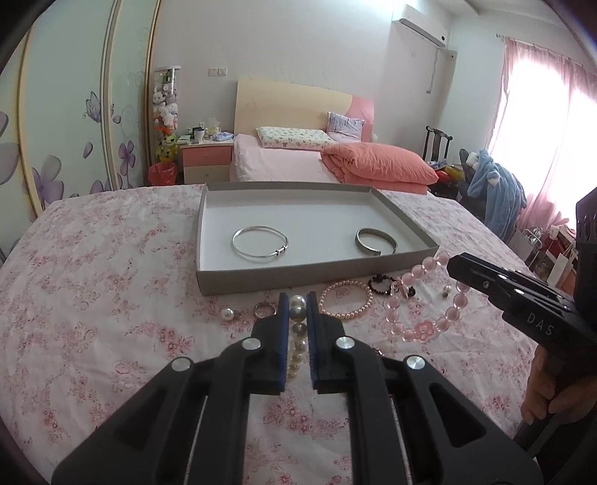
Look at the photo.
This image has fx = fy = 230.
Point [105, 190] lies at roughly 41.9 inches from the camera.
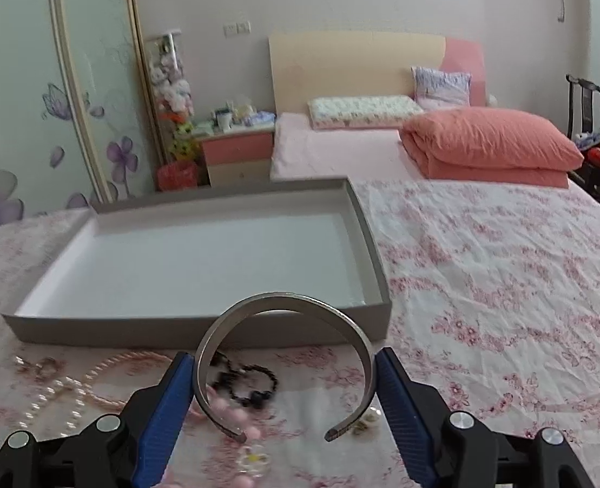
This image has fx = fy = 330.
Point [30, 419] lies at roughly 6.2 inches from the camera.
